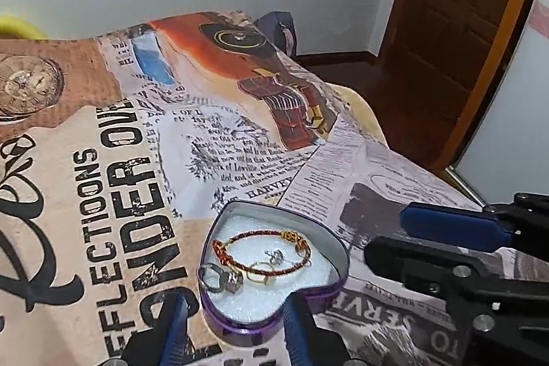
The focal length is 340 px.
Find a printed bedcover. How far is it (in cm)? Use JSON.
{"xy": [57, 192], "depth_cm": 26.7}
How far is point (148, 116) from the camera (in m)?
0.34
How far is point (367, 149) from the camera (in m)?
0.37
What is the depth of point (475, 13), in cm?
119.7
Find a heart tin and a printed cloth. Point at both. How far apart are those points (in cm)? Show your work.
Heart tin: at (326, 299), depth ≈ 21.4 cm
Printed cloth: at (80, 215), depth ≈ 26.0 cm
Difference across the image ≈ 19.3 cm
Depth difference = 26.0 − 21.4 = 4.6 cm
Total distance = √(difference across the image² + depth difference²) = √(19.3² + 4.6²) = 19.8 cm
